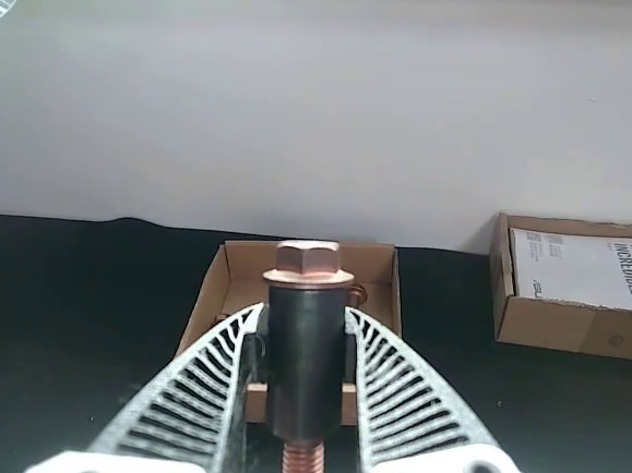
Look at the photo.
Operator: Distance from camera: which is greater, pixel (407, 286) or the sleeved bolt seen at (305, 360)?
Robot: pixel (407, 286)
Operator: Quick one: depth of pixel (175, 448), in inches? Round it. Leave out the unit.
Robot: 3
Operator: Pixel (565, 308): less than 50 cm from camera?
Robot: Yes
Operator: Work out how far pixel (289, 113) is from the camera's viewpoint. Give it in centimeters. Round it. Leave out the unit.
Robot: 44
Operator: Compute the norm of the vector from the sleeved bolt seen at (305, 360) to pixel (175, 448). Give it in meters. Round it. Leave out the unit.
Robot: 0.04
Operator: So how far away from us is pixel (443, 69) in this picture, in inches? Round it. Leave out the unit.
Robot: 15
